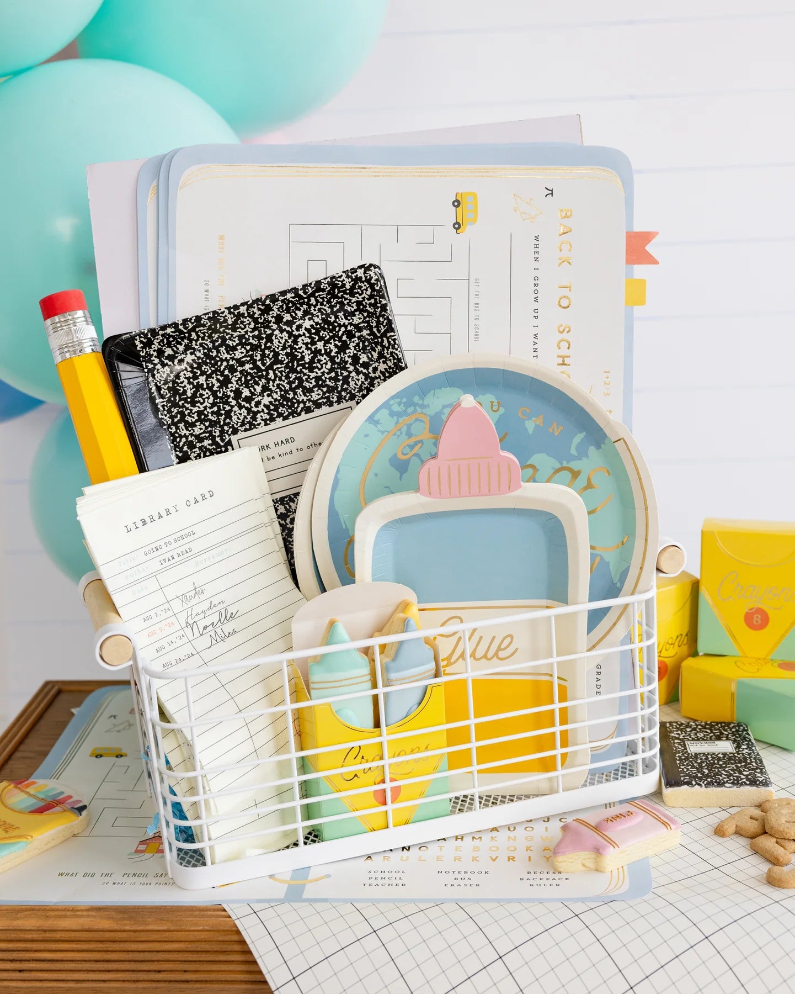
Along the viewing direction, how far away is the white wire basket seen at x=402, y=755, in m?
0.728 m
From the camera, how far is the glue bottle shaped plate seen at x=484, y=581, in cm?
77.9 cm
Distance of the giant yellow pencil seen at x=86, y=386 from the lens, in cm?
75.9 cm
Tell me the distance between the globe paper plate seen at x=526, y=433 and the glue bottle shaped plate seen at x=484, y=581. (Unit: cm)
9.8 cm
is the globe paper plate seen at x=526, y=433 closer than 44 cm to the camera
No
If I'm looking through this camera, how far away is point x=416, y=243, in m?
0.846 m
